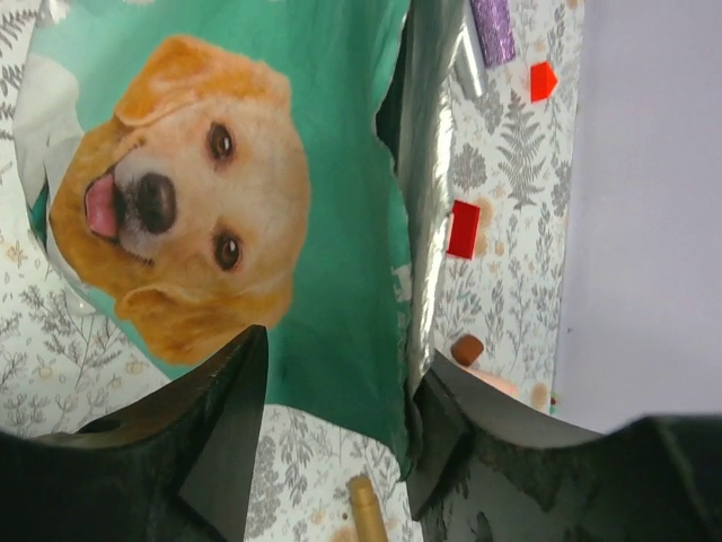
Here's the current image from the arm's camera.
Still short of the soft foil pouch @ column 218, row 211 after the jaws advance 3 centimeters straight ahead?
yep
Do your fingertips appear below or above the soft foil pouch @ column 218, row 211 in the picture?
below
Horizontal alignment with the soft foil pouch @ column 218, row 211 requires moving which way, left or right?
left
